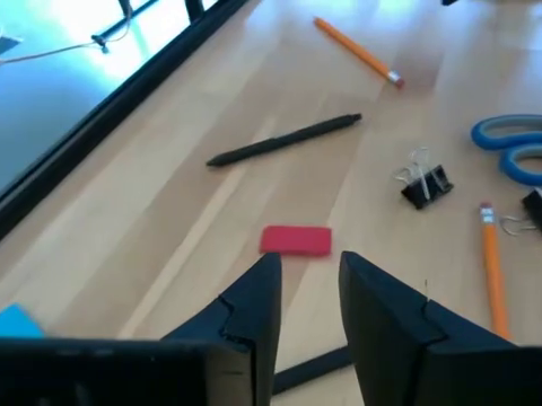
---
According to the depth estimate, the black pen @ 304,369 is 0.196 meters from the camera.
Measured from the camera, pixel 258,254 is 0.255 meters away.
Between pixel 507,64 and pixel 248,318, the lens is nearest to pixel 248,318.
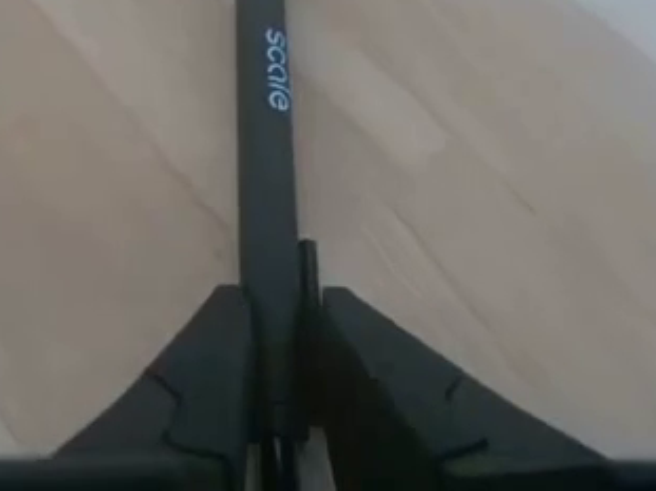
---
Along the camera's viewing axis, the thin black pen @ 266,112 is 0.109 meters out.
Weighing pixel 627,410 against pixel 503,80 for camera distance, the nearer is pixel 627,410.
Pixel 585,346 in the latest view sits 0.106 meters from the camera.
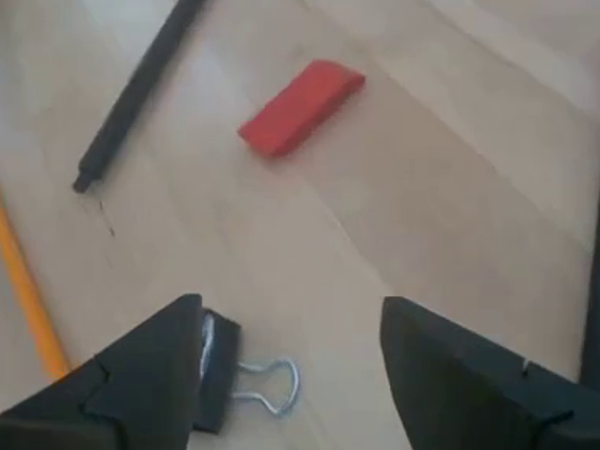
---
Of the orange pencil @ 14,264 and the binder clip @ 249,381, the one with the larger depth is the orange pencil.
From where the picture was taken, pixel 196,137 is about 0.208 meters away.
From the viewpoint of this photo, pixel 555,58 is 0.179 meters away.
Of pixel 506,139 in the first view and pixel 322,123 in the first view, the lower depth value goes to pixel 506,139 in the first view.
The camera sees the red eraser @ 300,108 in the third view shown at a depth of 0.192 meters.
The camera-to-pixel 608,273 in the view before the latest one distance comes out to 0.111 meters.
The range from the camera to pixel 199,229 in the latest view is 0.182 meters.
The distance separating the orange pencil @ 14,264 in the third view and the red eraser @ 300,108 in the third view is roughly 0.127 meters.
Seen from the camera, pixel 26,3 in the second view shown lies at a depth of 0.115 meters.
